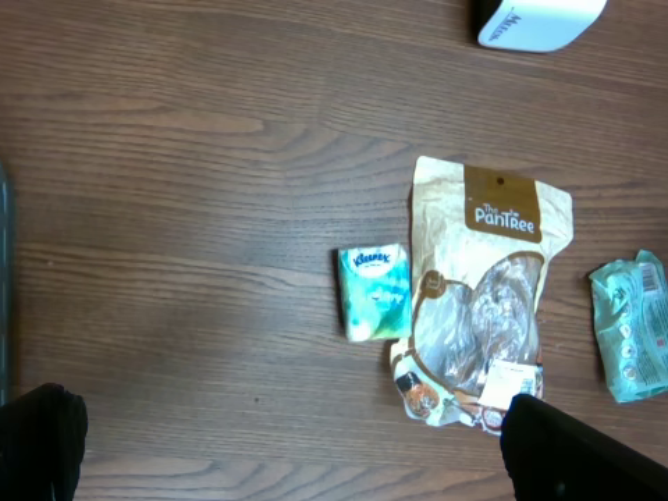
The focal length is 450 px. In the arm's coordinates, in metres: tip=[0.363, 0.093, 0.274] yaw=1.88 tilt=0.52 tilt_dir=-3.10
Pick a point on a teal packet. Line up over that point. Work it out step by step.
Teal packet: pixel (635, 317)
Going straight down, the gripper lands at: (235, 307)
Gap right in the image ≈ 0.352 m
Gap up in the image ≈ -0.008 m
Image right, in the arm's axes = (cos(yaw), sin(yaw)) = (cos(1.88), sin(1.88)) = (-0.304, 0.953)
Image up, in the arm's axes = (-sin(yaw), cos(yaw)) = (-0.953, -0.304)
Move = gap right × image right + gap up × image up = 0.352 × (-0.304, 0.953) + (-0.008) × (-0.953, -0.304) = (-0.099, 0.338) m
Target = tip + move = (0.363, 0.093) + (-0.099, 0.338) = (0.264, 0.431) m
Distance to move = √((-0.099)² + 0.338²) = 0.352 m
Lined up to begin with (within 0.02 m)? 0.352 ≥ 0.02, so no
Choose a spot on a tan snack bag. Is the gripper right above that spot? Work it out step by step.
Tan snack bag: pixel (491, 216)
Going straight down, the gripper lands at: (235, 307)
Gap right in the image ≈ 0.214 m
Gap up in the image ≈ 0.079 m
Image right, in the arm's axes = (cos(yaw), sin(yaw)) = (cos(1.88), sin(1.88)) = (-0.304, 0.953)
Image up, in the arm's axes = (-sin(yaw), cos(yaw)) = (-0.953, -0.304)
Move = gap right × image right + gap up × image up = 0.214 × (-0.304, 0.953) + 0.079 × (-0.953, -0.304) = (-0.140, 0.180) m
Target = tip + move = (0.363, 0.093) + (-0.140, 0.180) = (0.223, 0.273) m
Distance to move = √((-0.140)² + 0.180²) = 0.228 m
Lined up (within 0.02 m)? 0.228 ≥ 0.02, so no
